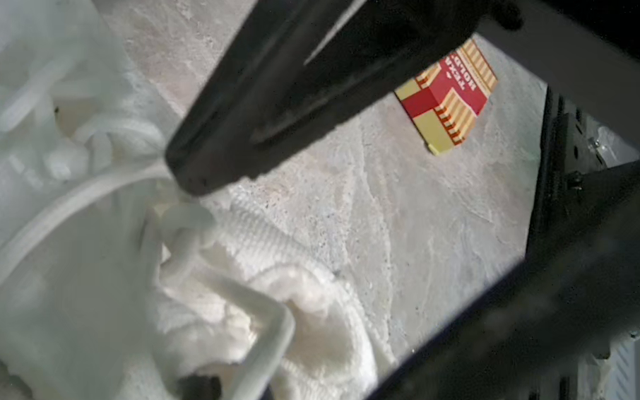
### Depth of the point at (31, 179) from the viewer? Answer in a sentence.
Its depth is about 10.8 cm.

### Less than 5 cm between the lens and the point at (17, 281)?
no

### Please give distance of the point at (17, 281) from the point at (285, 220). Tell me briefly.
roughly 12.5 cm

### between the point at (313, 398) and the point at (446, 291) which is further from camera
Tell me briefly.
The point at (446, 291), I'd say.

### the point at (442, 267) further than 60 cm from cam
no

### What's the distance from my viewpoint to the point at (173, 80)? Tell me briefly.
19.1 cm, roughly.

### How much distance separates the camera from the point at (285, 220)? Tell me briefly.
21.8 cm from the camera.

